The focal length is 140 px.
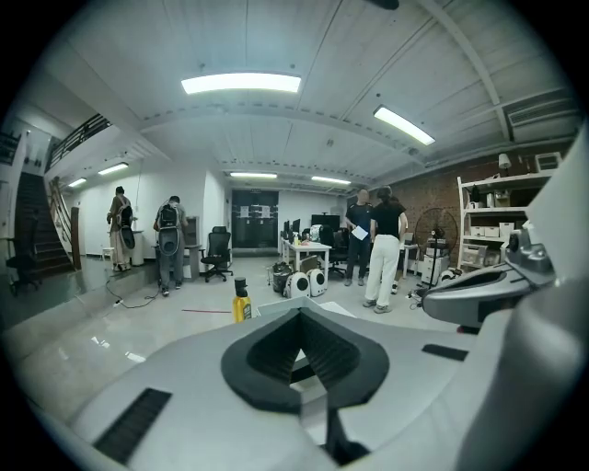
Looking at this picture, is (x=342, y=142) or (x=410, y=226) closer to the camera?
(x=342, y=142)

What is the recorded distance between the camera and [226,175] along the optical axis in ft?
12.022

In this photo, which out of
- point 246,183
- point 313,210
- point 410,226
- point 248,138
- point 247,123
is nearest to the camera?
point 247,123

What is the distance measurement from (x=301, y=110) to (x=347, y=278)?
112.88 inches

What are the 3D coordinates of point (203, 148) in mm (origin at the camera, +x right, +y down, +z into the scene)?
(-2003, -1965, 2328)

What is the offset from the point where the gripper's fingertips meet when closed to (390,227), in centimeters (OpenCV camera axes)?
(108.6, -19.7, 133.6)

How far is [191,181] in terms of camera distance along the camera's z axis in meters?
2.352

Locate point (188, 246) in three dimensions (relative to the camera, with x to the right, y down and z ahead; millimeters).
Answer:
(-2034, 116, 2201)

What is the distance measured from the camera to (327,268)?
222.4cm

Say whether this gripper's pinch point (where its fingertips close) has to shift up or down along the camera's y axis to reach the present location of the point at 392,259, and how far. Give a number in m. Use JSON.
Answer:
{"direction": "down", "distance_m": 0.182}

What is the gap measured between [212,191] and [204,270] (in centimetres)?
181.4

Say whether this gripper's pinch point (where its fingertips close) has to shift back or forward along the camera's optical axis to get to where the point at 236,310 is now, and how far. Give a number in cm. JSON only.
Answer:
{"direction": "forward", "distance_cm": 25.8}

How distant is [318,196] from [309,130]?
10.293ft

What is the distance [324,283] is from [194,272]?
7.987 ft

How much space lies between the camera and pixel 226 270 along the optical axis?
2673 mm

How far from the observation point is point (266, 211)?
187.24 inches

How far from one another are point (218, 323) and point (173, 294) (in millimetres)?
1103

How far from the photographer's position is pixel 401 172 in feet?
9.735

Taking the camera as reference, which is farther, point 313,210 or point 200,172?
point 313,210

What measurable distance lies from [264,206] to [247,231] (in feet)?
3.485

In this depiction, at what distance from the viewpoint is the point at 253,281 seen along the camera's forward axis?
8.232 ft

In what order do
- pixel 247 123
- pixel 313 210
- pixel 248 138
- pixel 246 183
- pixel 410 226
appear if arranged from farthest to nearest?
1. pixel 313 210
2. pixel 246 183
3. pixel 410 226
4. pixel 248 138
5. pixel 247 123

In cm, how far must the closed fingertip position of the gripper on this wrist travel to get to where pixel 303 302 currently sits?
32.1

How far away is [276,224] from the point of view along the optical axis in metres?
4.864

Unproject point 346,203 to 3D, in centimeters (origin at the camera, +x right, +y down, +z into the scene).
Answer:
(200.3, -147.3, 537.3)

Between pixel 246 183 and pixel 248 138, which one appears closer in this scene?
pixel 248 138

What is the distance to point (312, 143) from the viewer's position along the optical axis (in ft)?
8.022
